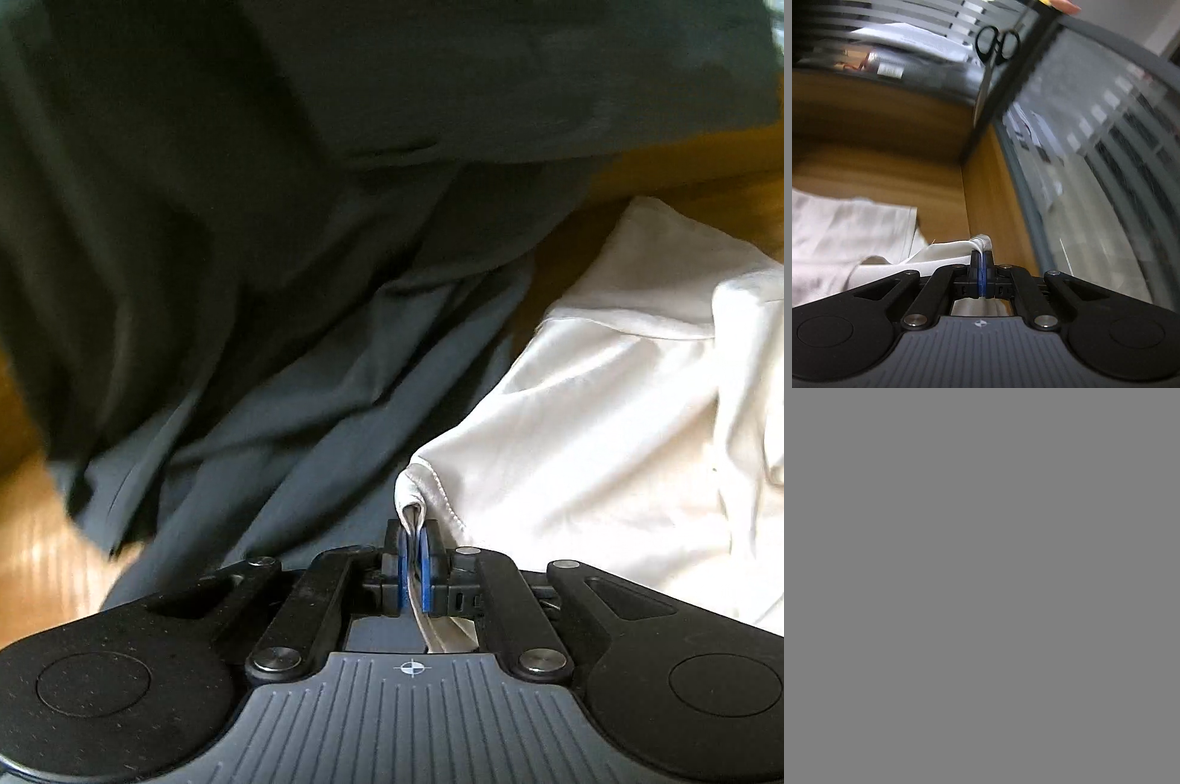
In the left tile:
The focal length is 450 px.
Question: What's the depth of point column 735, row 188 in this frame? No need to be exact. Reply in plain English.
Answer: Point column 735, row 188 sits about 282 millimeters away.

Question: Which has more distance from the camera: point column 333, row 734 or point column 431, row 312? Reply in plain English.
Answer: Point column 431, row 312 is the more distant one.

Question: Give me the depth of point column 40, row 532. No need to be exact. Reply in plain English.
Answer: Close to 248 millimeters.

Question: i need the depth for point column 149, row 479
No need to be exact. Reply in plain English.
Answer: It's roughly 208 millimeters from the lens.

Question: From this vantage point, how far off is point column 768, row 179? No need to be exact. Reply in plain English.
Answer: Roughly 282 millimeters.

